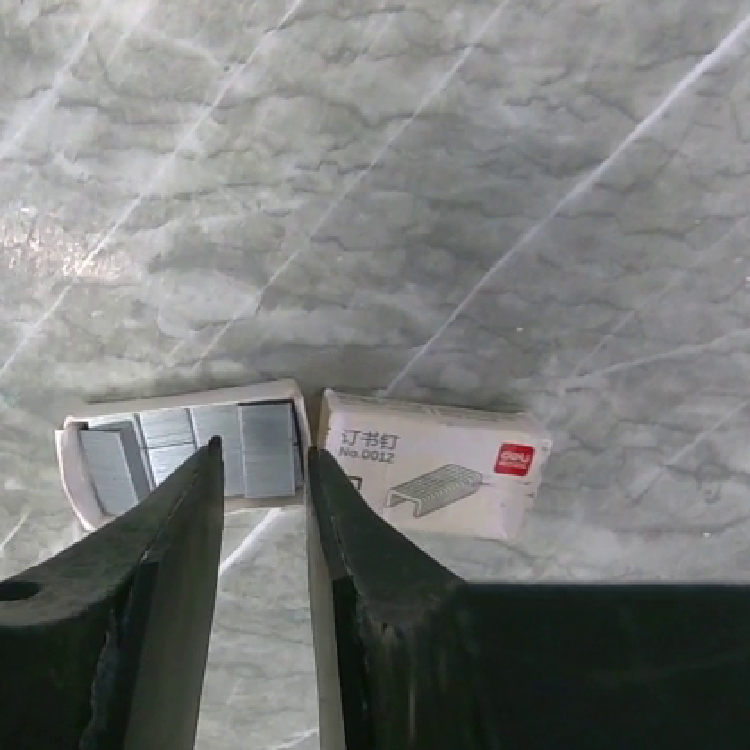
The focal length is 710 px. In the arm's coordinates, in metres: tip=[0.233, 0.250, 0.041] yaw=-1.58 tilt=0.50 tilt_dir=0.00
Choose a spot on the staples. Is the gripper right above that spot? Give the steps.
Staples: pixel (158, 444)
Spot straight below the gripper: (266, 415)
Offset right in the picture ~ -0.027 m
Offset up in the picture ~ -0.010 m
Picture right, in the arm's axes = (cos(yaw), sin(yaw)) = (cos(-1.58), sin(-1.58)) = (-0.009, -1.000)
Picture up, in the arm's axes = (-sin(yaw), cos(yaw)) = (1.000, -0.009)
Move = offset right * picture right + offset up * picture up = -0.027 * (-0.009, -1.000) + (-0.010) * (1.000, -0.009) = (-0.010, 0.027) m
Goal = tip + move = (0.233, 0.250) + (-0.010, 0.027) = (0.223, 0.277) m
Distance to move = sqrt((-0.010)**2 + 0.027**2) = 0.029 m
Lined up (within 0.02 m)? 0.029 >= 0.02, so no
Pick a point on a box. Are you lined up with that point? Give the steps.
Box: pixel (435, 466)
Spot straight below the gripper: (266, 415)
Offset right in the picture ~ 0.041 m
Offset up in the picture ~ -0.011 m
Picture right, in the arm's axes = (cos(yaw), sin(yaw)) = (cos(-1.58), sin(-1.58)) = (-0.009, -1.000)
Picture up, in the arm's axes = (-sin(yaw), cos(yaw)) = (1.000, -0.009)
Move = offset right * picture right + offset up * picture up = 0.041 * (-0.009, -1.000) + (-0.011) * (1.000, -0.009) = (-0.011, -0.041) m
Goal = tip + move = (0.233, 0.250) + (-0.011, -0.041) = (0.222, 0.209) m
Distance to move = sqrt((-0.011)**2 + (-0.041)**2) = 0.042 m
Lined up (within 0.02 m)? 0.042 >= 0.02, so no
